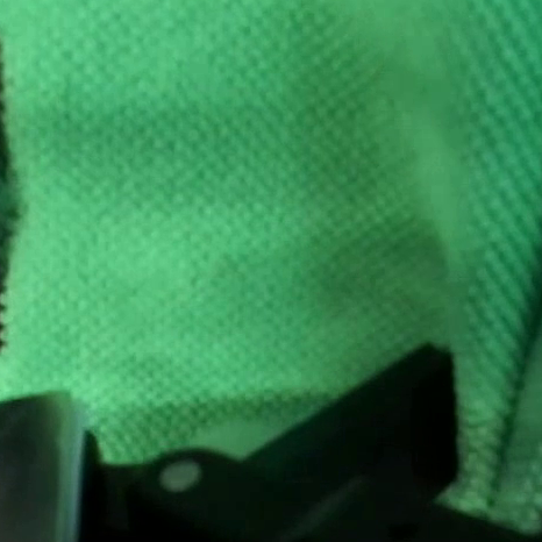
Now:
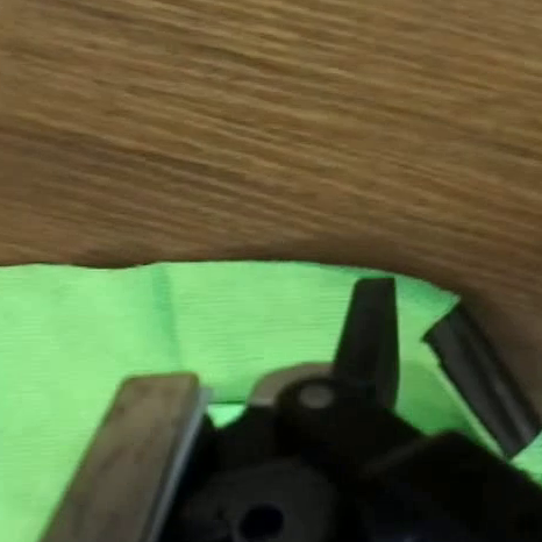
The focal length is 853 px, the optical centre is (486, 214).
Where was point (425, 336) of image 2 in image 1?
out of view
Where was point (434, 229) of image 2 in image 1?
out of view
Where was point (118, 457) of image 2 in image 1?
on the gripper
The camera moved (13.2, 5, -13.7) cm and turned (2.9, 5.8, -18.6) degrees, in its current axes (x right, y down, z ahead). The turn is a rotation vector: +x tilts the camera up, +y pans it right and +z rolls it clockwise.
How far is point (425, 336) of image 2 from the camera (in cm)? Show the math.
Match in image 1: out of view, so can't triangulate
Estimated depth ≈ 28.5 cm
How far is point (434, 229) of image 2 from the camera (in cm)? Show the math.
Match in image 1: out of view, so can't triangulate
Estimated depth ≈ 28.2 cm
